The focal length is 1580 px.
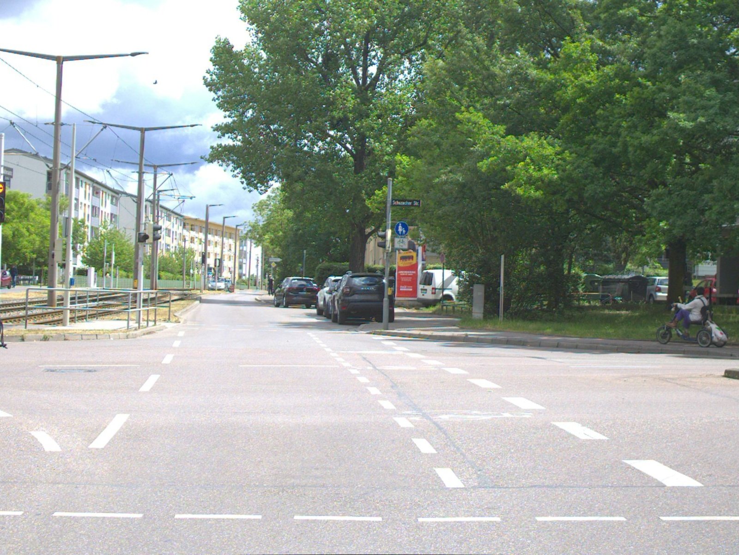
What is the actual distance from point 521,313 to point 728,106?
1448 cm

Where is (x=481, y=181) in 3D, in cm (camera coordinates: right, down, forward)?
(318, -267, 4464)

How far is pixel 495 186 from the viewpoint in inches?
1785

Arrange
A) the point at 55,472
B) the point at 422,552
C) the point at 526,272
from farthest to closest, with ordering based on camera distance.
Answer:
1. the point at 526,272
2. the point at 55,472
3. the point at 422,552

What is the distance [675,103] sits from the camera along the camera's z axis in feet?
130

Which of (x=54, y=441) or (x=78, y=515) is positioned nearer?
(x=78, y=515)

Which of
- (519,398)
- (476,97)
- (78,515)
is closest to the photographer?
(78,515)

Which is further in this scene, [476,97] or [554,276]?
[476,97]

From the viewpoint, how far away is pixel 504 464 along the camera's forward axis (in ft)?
39.5

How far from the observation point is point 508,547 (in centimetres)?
839

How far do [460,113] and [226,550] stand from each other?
4355 centimetres

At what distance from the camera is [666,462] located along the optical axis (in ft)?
39.6

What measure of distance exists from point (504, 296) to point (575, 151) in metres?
7.31

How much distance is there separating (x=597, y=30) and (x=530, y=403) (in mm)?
29212

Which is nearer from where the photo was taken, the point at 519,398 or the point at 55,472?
the point at 55,472

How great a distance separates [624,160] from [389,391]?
2371 cm

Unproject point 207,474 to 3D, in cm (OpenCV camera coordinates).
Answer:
(-114, 137, 1110)

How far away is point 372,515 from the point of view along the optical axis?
9423mm

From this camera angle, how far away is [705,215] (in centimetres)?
3559

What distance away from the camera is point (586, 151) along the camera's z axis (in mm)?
42796

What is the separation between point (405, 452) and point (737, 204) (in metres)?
22.8

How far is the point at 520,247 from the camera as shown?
47.6 m

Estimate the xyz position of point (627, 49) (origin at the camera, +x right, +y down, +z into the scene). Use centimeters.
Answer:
(703, -614, 4307)
